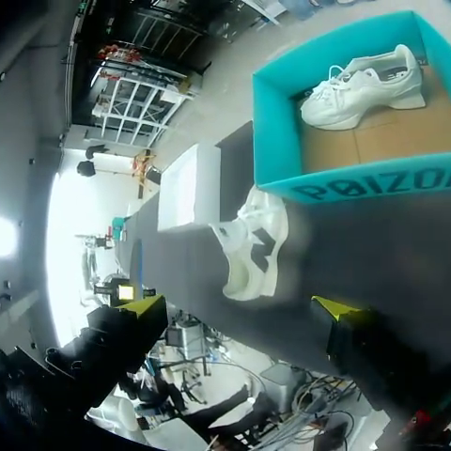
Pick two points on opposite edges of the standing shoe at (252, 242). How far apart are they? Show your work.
Real size ≈ 23.1 cm
Edges: (246, 202), (262, 296)
Size in the image = √((262 − 246)² + (296 − 202)²) = 95 px
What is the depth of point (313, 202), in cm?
39.2
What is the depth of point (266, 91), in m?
0.364
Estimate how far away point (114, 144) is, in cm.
389.4
